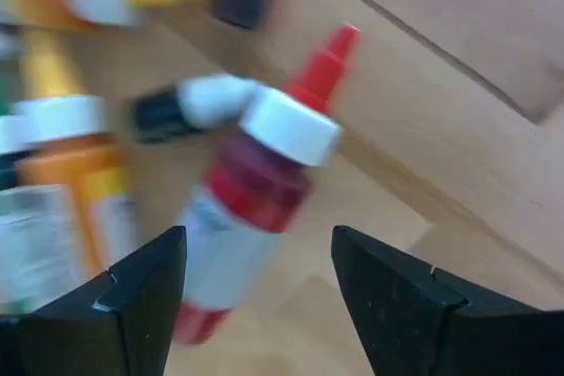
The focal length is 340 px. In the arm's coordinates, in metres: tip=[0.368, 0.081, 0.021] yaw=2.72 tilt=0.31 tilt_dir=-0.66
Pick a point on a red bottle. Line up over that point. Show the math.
Red bottle: pixel (242, 198)
Where the gripper would land: (268, 245)
Error right in the image: about -0.007 m
Error up in the image: about 0.016 m
Image right, in the arm's axes = (cos(yaw), sin(yaw)) = (cos(2.72), sin(2.72)) = (-0.912, 0.409)
Image up, in the arm's axes = (-sin(yaw), cos(yaw)) = (-0.409, -0.912)
Move = error right * image right + error up * image up = -0.007 * (-0.912, 0.409) + 0.016 * (-0.409, -0.912) = (0.000, -0.017) m
Target = tip + move = (0.368, 0.081) + (0.000, -0.017) = (0.368, 0.064) m
Distance to move = sqrt(0.000^2 + (-0.017)^2) = 0.017 m
Lined up to begin with (within 0.02 m)? 0.017 < 0.02, so yes
